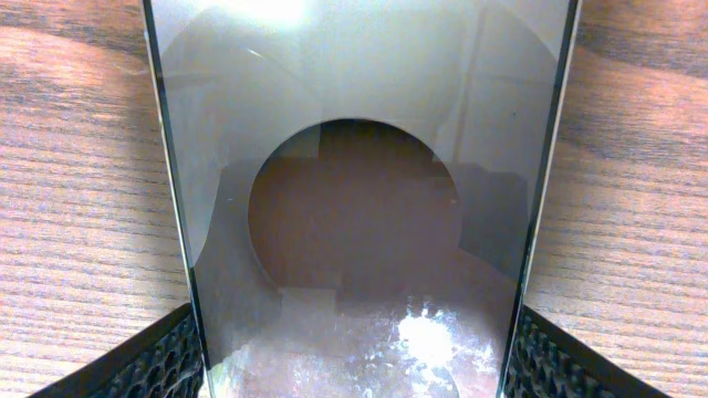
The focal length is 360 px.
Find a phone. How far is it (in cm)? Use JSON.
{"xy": [360, 114], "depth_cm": 7.0}
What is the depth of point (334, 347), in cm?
8.8
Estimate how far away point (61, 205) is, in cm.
8.4
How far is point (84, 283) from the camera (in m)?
0.092
